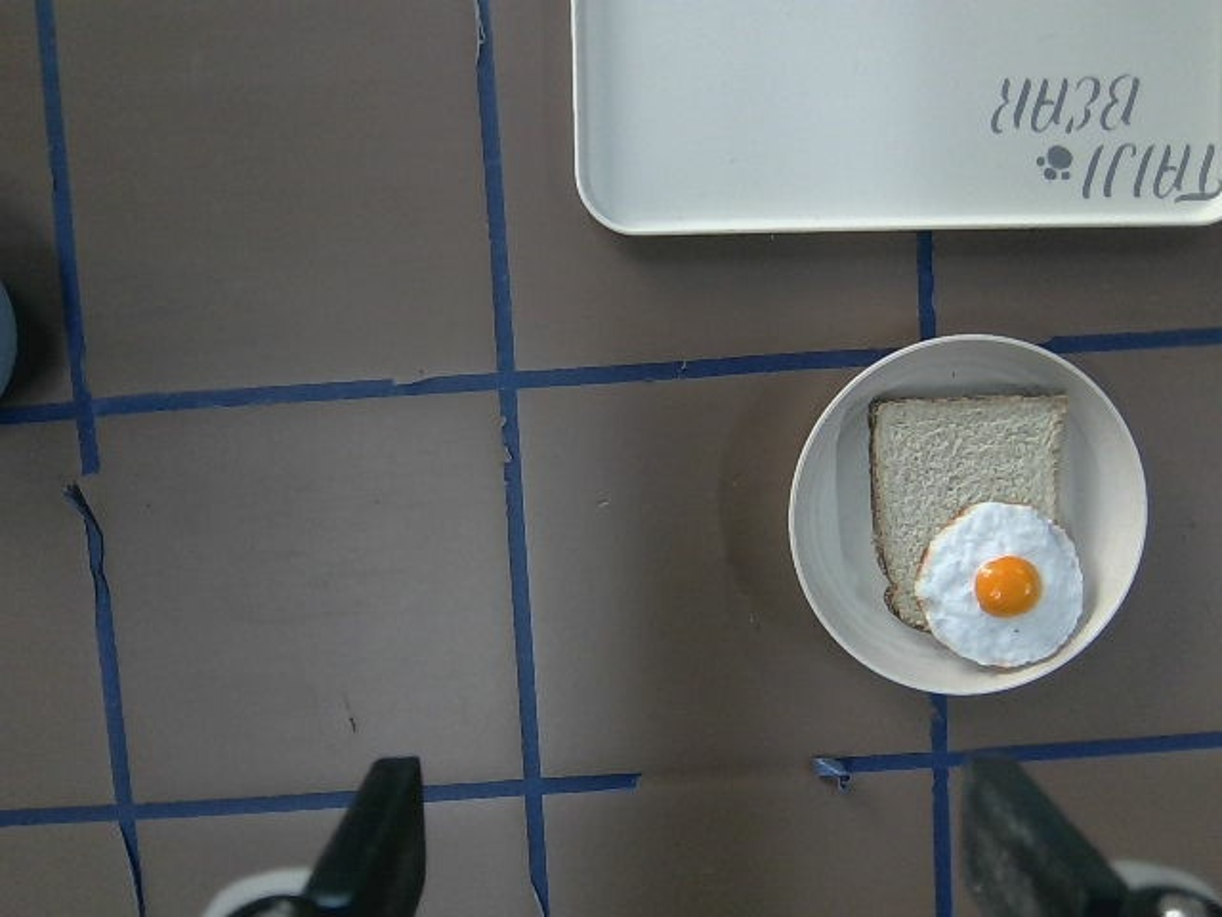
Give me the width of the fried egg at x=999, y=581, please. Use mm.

93

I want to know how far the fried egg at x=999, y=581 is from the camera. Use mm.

482

